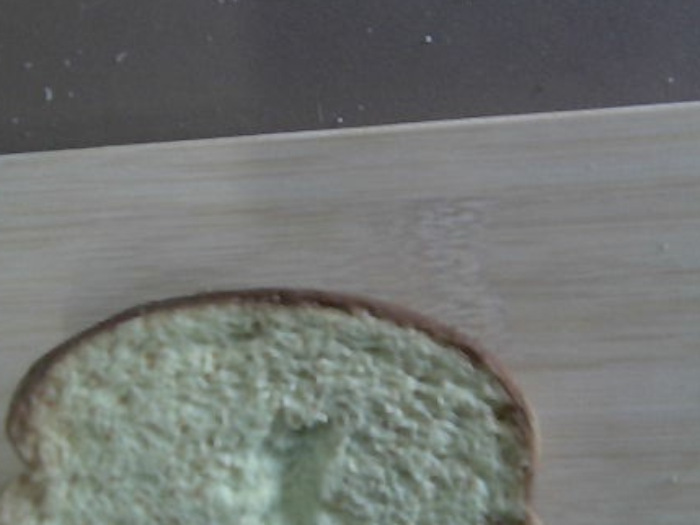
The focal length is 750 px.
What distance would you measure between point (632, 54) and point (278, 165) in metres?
0.087

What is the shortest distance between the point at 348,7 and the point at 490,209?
2.46 inches

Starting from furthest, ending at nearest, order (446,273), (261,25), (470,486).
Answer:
(261,25) > (446,273) > (470,486)

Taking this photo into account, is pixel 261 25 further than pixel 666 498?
Yes

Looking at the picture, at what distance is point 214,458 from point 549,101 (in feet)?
0.360

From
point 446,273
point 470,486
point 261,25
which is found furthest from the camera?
point 261,25

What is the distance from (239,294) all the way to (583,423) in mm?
78

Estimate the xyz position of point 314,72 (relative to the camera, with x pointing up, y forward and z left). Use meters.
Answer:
(0.046, 0.185, 0.009)

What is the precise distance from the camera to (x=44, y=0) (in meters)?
0.195

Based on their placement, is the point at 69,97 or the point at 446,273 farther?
the point at 69,97

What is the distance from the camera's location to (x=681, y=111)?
0.158m

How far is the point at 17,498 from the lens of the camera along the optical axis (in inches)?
5.84

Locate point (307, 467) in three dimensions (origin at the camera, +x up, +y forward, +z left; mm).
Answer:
(-39, 145, 8)

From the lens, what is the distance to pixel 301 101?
18.5cm

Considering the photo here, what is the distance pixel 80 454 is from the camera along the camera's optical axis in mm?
147

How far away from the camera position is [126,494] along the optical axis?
145 millimetres

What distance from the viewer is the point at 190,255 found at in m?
0.172

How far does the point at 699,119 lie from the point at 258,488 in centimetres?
11.9

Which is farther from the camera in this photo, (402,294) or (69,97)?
(69,97)

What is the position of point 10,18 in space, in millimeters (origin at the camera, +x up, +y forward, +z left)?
(61, 196, 85)

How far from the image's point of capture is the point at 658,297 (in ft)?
0.519

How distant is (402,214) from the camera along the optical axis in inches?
6.52

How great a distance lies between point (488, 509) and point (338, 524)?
0.029m
